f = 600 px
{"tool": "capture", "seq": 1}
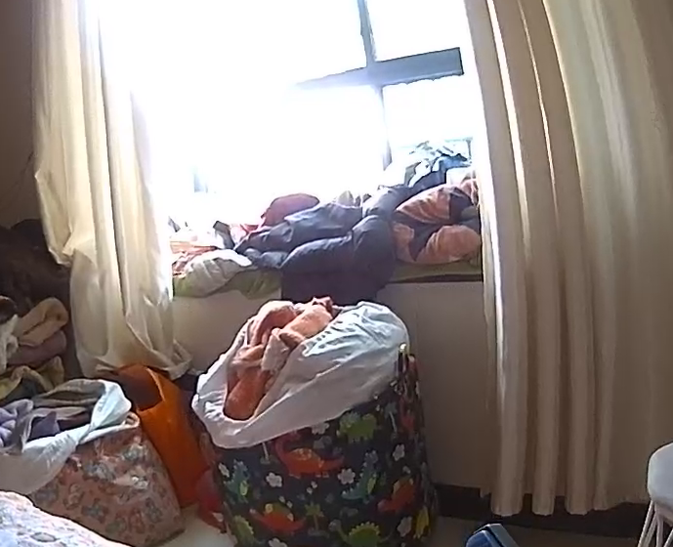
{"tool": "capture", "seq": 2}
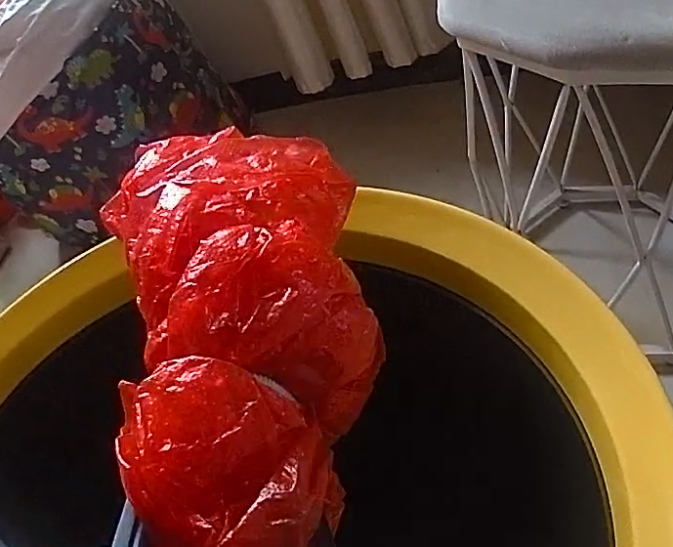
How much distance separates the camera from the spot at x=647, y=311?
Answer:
approx. 0.73 m
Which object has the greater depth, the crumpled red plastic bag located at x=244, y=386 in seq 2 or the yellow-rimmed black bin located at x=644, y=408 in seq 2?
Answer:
the yellow-rimmed black bin
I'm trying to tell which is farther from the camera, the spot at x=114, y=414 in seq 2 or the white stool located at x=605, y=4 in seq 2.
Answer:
the white stool located at x=605, y=4 in seq 2
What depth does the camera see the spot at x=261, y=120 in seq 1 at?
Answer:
approx. 2.58 m
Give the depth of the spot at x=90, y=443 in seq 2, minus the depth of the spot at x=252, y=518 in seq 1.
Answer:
-1.05 m
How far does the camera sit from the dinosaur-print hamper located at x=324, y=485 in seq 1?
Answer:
approx. 1.19 m
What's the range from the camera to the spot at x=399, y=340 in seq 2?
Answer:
approx. 0.22 m
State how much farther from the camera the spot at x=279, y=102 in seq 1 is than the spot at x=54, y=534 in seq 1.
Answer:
approx. 2.03 m
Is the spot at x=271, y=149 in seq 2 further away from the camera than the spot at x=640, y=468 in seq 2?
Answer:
yes
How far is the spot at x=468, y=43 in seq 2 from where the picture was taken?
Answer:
approx. 0.52 m
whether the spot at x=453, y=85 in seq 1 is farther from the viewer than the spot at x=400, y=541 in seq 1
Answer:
yes
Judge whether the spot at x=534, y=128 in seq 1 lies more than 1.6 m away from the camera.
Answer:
no
